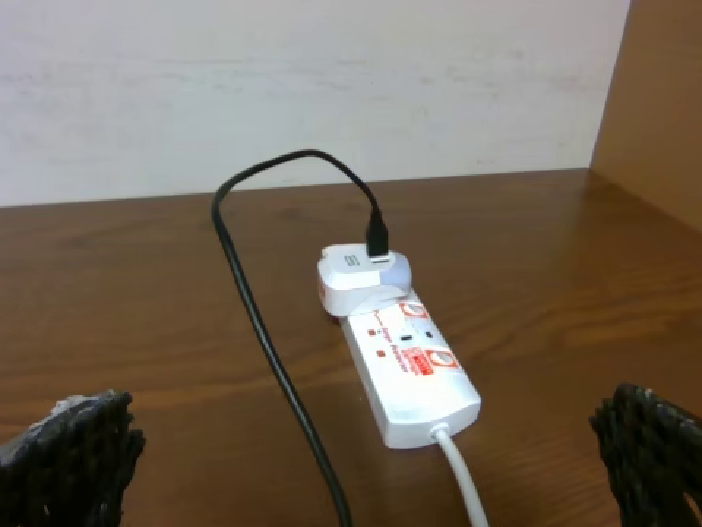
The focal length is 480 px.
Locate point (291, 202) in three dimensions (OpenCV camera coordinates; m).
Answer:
(-0.072, -0.075, 0.583)

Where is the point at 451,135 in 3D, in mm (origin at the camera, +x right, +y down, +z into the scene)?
(137, -174, 643)

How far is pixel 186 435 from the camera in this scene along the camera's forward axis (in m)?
0.29

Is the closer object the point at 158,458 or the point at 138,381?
the point at 158,458

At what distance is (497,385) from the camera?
13.02 inches

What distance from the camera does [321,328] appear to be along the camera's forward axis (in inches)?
14.86

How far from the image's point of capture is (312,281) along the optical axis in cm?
43.5

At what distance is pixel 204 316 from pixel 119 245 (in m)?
0.17

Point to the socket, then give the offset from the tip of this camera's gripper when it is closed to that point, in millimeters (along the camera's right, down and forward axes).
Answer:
(413,365), offset (39, 30, 209)

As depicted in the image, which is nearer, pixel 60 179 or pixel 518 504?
pixel 518 504

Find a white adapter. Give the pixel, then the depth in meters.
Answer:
[353, 278], 0.349 meters

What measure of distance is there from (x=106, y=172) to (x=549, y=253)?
0.51m

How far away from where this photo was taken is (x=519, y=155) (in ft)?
2.25

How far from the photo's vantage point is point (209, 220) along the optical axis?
54.1 centimetres

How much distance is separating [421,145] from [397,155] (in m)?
0.04

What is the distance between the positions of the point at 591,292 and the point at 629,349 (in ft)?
0.25

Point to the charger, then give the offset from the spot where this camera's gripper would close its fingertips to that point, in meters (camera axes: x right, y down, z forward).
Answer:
(275, 372), offset (-0.052, 0.040, 0.232)

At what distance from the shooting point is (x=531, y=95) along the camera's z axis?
64.1 cm

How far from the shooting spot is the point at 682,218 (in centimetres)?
56.7
